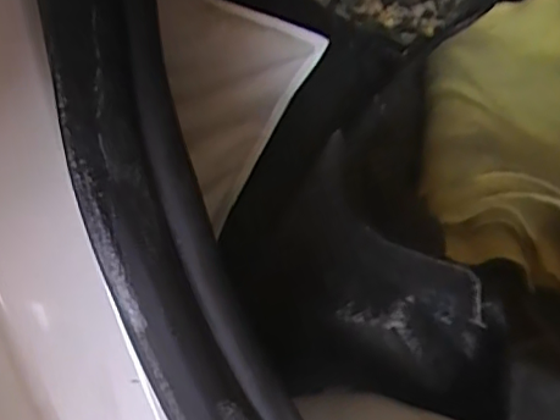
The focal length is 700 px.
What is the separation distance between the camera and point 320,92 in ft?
1.215

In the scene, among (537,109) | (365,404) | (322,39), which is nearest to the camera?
(365,404)

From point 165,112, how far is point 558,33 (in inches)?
17.62

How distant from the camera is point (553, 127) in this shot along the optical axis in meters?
0.480

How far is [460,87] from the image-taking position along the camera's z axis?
0.489m

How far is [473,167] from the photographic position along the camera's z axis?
375 millimetres

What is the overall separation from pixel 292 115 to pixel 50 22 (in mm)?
243

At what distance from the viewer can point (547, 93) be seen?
506 millimetres

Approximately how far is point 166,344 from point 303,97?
0.709 ft

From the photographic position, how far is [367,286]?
23.8 centimetres

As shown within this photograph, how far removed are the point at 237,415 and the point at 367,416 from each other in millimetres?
95

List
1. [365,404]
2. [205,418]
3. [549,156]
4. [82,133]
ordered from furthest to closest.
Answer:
[549,156]
[365,404]
[205,418]
[82,133]

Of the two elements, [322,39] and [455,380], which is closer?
[455,380]

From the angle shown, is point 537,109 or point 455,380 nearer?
point 455,380

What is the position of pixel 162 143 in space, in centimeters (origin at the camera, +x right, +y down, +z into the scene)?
(-2.9, -1.7, 17.6)

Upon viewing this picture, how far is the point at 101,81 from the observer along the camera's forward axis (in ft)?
0.499

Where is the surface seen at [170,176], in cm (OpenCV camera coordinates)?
(-2.8, -0.9, 17.8)

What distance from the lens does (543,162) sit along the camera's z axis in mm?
439

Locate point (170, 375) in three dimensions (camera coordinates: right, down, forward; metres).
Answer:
(-0.027, 0.041, 0.176)

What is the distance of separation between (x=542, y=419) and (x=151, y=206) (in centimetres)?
13.1

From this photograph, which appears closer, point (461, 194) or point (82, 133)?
point (82, 133)

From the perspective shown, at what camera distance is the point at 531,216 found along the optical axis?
37.5cm

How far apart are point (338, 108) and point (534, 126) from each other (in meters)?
0.174
